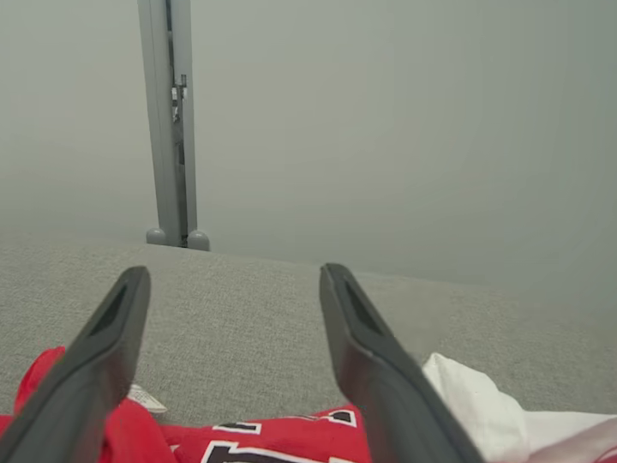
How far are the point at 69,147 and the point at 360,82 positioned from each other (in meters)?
0.464

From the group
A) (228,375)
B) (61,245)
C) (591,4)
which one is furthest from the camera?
(591,4)

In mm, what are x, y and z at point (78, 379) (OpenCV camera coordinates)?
(-39, 26, 66)

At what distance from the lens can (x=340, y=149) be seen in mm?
620

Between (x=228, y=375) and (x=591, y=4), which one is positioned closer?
(x=228, y=375)

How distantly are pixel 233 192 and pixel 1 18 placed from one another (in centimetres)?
43.5

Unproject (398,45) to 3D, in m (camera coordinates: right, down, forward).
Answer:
(0.109, -0.231, 0.557)

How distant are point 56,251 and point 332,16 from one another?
435 mm

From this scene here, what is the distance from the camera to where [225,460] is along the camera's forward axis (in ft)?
0.520

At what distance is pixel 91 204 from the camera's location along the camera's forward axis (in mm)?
684

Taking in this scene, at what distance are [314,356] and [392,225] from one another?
0.403 metres

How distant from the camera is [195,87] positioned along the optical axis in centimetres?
60.2

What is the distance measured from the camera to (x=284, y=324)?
12.43 inches

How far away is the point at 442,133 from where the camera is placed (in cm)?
59.7

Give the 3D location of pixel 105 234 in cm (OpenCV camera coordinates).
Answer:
(-36.2, 0.5, 70.6)

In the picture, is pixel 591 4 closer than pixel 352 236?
Yes

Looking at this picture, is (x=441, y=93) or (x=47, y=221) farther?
(x=47, y=221)

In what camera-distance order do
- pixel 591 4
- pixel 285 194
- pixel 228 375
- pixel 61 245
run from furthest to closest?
pixel 285 194
pixel 591 4
pixel 61 245
pixel 228 375

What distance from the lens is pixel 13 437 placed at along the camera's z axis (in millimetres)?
54

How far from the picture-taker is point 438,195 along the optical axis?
2.081 feet

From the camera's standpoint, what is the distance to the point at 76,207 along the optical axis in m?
0.689

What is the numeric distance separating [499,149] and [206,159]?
0.405 meters

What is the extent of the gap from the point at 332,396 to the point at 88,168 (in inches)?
23.07
